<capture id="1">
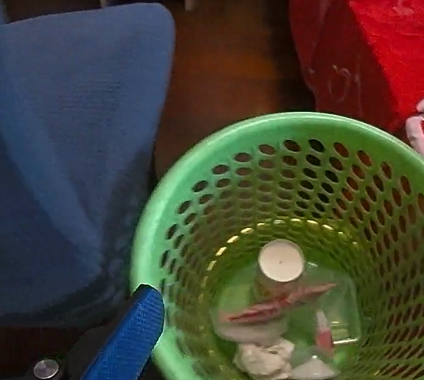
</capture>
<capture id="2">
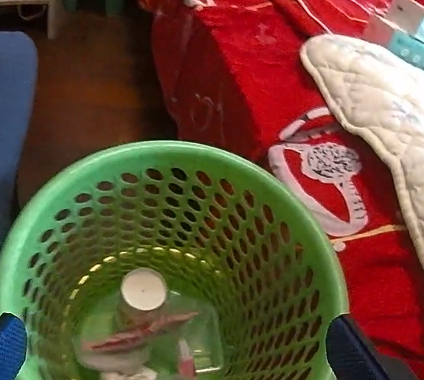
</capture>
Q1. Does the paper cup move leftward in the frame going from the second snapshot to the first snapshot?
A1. no

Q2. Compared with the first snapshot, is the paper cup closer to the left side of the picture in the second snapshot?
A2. yes

